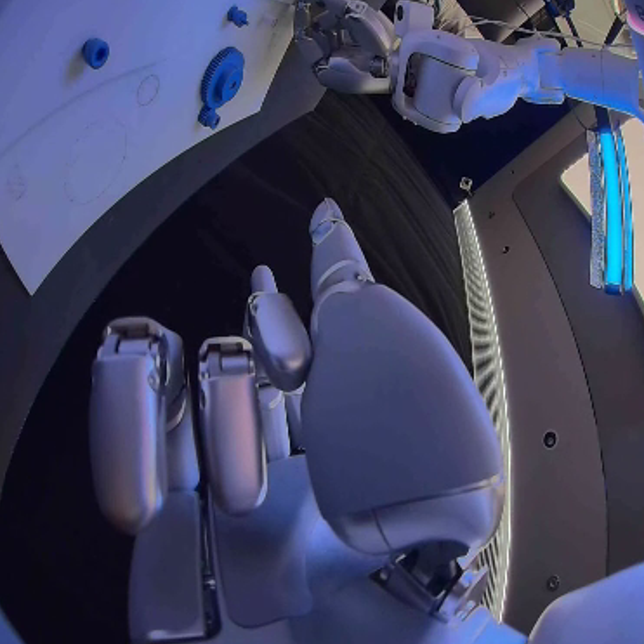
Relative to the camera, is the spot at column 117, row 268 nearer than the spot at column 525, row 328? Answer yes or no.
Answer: yes
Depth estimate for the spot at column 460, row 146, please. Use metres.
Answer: 2.22
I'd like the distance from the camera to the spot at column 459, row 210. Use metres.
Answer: 2.58
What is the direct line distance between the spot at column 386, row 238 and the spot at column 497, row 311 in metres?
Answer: 1.14
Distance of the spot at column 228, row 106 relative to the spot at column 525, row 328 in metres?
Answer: 1.90
